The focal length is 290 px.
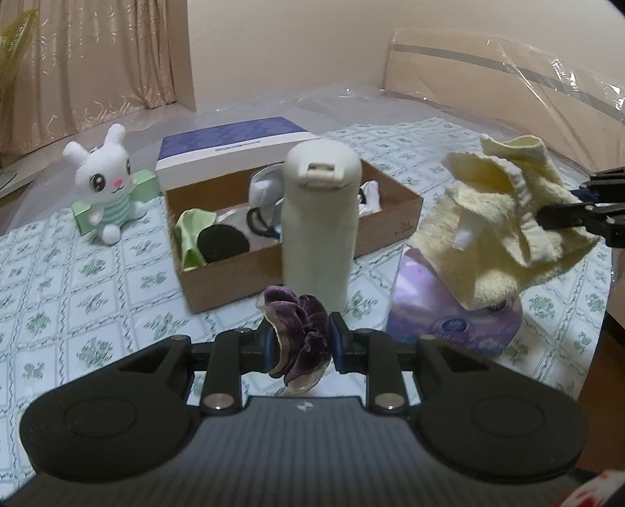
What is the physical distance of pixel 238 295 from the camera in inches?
12.72

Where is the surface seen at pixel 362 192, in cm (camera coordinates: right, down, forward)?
(9.5, -8.9, 46.6)

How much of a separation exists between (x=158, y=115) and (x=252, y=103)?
0.594 metres

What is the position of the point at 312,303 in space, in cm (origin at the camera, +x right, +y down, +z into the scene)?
(0.4, 2.9, 14.9)

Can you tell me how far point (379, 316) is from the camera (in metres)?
0.313

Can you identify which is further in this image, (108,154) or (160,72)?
(160,72)

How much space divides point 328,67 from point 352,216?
155.3 cm

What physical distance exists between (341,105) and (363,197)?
0.861 m

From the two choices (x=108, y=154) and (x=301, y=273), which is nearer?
(x=301, y=273)

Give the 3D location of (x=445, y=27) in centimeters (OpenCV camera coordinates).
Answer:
(82.6, -129.0, 118.6)

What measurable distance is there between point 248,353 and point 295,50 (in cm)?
158.7

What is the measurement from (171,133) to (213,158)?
0.501 m

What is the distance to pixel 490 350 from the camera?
0.782ft

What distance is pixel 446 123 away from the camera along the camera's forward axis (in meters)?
1.031

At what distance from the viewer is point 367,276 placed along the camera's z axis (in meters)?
0.362

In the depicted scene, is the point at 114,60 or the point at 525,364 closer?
the point at 525,364

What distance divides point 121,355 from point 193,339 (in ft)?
0.288

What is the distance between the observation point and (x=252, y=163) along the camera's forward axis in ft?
1.918

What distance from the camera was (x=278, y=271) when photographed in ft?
1.075

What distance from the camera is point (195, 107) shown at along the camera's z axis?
1205 mm

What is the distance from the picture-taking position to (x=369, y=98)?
133.8cm

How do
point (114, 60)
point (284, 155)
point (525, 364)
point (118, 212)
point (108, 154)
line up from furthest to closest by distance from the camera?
point (114, 60)
point (284, 155)
point (118, 212)
point (108, 154)
point (525, 364)

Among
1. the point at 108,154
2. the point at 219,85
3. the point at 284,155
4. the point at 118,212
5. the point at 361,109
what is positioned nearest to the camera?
the point at 108,154
